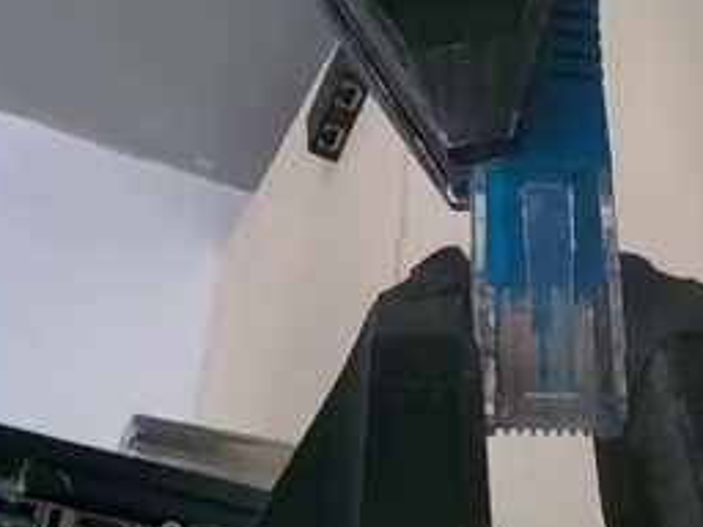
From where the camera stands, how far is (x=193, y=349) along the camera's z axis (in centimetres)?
83.3

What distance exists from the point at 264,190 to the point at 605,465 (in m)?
0.723

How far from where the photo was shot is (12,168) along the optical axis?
0.868m

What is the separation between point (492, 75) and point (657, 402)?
2.8cm

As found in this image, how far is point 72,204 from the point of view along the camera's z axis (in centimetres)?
87.1

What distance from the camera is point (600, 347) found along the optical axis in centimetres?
8.2

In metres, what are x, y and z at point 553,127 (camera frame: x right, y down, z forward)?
(0.017, -0.011, 0.088)

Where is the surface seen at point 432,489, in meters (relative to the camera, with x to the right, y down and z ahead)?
(0.005, 0.014, 0.067)

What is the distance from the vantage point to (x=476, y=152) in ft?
0.283

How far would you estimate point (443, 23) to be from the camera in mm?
85

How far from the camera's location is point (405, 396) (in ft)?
0.245

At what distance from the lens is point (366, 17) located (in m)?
0.088

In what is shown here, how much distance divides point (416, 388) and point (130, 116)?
0.833 meters

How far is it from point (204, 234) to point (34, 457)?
0.625 meters

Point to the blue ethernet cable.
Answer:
(550, 267)
